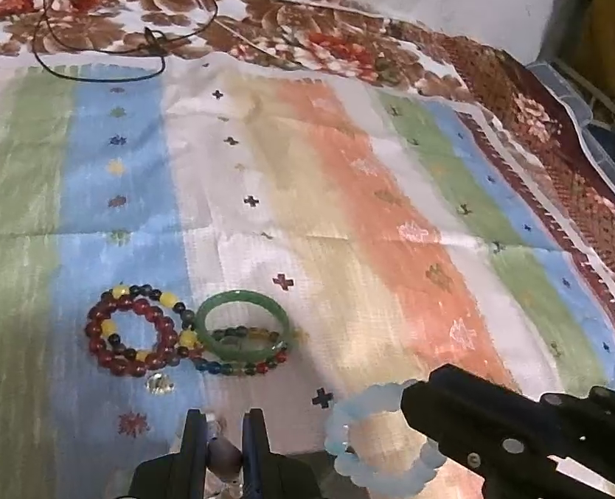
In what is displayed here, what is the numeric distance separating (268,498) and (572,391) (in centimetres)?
49.1

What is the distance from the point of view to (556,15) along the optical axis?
1.098 metres

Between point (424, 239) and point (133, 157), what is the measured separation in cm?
34.4

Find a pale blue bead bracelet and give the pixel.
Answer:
(377, 441)

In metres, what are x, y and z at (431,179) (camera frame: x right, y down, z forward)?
(0.186, -0.106, 0.654)

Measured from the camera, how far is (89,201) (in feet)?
1.324

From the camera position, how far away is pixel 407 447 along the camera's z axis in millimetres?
323

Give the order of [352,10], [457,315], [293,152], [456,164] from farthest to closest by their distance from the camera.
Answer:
[352,10], [456,164], [293,152], [457,315]

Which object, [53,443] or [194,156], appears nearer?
[53,443]

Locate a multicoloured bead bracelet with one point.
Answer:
(251, 364)

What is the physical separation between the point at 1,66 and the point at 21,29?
14.0 centimetres

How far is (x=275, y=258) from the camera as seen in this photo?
420 millimetres

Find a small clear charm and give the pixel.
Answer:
(158, 382)

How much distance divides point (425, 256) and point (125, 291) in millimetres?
322

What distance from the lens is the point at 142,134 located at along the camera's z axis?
1.660 feet

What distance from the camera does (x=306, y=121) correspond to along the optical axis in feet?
2.102

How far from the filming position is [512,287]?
53.4cm

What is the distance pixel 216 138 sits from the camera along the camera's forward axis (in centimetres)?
54.0

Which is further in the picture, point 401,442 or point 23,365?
point 401,442

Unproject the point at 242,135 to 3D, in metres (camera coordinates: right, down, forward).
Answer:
(-0.078, -0.147, 0.562)

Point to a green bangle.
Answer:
[243, 325]
